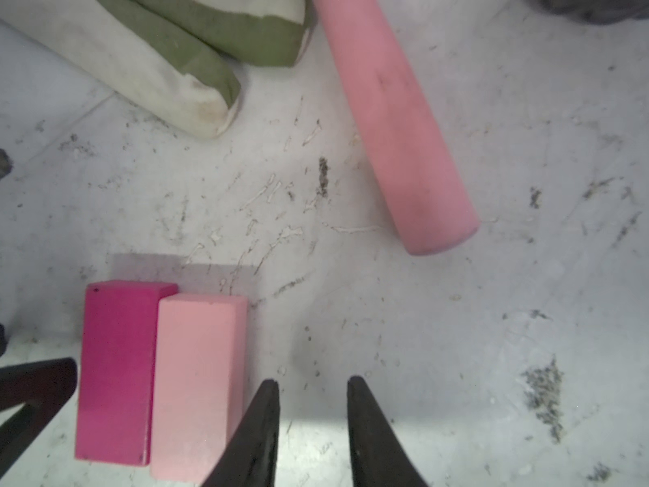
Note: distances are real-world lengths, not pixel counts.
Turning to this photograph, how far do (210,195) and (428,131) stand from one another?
0.086m

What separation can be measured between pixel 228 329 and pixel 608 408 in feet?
0.479

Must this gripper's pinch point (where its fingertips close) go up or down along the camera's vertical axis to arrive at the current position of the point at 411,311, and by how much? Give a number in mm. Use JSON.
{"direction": "up", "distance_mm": 22}

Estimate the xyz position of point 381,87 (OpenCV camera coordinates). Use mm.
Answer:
(17, -45, 85)

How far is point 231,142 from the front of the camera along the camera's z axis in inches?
4.46

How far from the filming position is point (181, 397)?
0.098 meters

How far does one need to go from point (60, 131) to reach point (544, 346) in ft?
0.717

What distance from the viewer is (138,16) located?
0.105m

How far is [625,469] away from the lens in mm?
111

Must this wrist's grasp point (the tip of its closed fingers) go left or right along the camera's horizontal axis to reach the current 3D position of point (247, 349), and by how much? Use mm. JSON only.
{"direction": "left", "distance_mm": 26}

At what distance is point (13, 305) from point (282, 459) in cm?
13.2

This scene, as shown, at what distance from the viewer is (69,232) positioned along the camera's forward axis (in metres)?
0.114

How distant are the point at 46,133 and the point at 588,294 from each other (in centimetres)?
23.5

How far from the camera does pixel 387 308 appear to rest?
112 millimetres

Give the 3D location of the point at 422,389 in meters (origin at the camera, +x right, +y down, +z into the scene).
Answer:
(0.038, 0.054, 0.112)

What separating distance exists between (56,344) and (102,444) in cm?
4.7

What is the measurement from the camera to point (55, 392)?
96mm

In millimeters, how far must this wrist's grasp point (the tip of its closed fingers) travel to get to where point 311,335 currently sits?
21

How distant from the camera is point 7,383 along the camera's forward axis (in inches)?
3.09

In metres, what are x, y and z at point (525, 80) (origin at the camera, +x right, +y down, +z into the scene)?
(0.081, -0.062, 0.113)

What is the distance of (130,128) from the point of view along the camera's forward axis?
114 mm

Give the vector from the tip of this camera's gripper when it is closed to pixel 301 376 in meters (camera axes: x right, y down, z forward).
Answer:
(-0.004, 0.003, 0.017)
